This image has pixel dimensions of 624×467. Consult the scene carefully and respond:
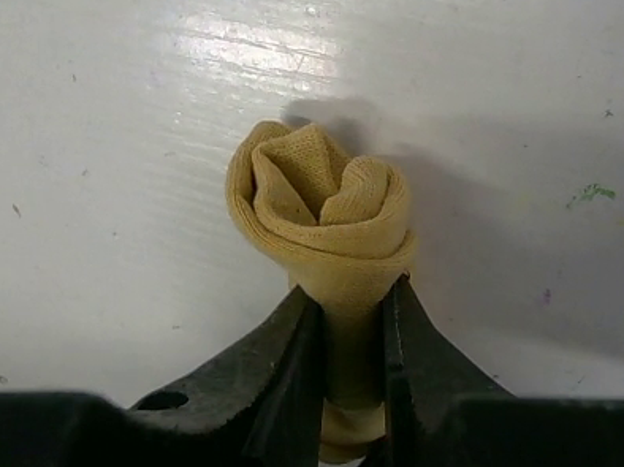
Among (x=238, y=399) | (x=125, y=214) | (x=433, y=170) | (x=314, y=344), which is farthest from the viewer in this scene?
(x=125, y=214)

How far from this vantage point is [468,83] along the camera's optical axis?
13.0 cm

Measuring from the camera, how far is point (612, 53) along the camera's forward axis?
116mm

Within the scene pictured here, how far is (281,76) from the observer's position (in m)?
0.146

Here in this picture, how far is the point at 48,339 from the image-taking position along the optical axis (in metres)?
0.230

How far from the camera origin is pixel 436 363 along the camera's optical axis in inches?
3.56

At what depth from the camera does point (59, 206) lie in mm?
195

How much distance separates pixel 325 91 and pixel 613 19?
6.3 centimetres

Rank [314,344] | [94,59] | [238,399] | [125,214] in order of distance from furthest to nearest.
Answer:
[125,214]
[94,59]
[314,344]
[238,399]

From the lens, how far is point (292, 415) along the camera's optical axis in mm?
85

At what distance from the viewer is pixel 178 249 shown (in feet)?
0.607

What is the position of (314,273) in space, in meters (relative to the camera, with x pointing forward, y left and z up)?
(0.123, -0.001, -0.008)

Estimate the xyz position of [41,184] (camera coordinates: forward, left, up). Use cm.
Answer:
(19.3, 8.0, 1.5)

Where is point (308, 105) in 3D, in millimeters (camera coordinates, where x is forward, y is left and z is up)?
(147, 1, 30)

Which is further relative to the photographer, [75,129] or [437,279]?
[75,129]

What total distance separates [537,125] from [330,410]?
0.256ft

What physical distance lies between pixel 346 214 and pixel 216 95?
0.053 m

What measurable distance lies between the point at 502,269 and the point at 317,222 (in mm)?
48

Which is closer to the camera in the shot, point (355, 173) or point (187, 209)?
point (355, 173)

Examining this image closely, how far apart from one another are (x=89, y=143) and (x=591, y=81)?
0.132 m

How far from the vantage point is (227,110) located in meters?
0.156

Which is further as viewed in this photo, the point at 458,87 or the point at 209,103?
the point at 209,103

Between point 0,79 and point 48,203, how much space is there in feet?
0.125
